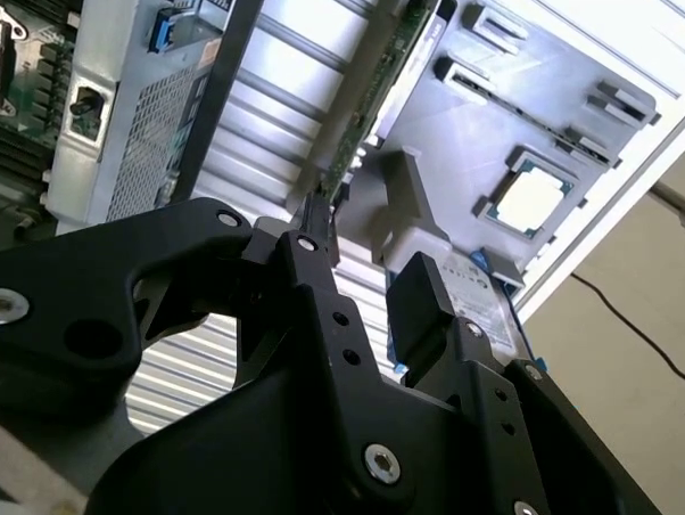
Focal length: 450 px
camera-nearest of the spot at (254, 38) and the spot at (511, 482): the spot at (511, 482)
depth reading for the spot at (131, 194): 25.5 centimetres
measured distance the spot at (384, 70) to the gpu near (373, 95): 1.6 centimetres
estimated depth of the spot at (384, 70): 27.9 centimetres
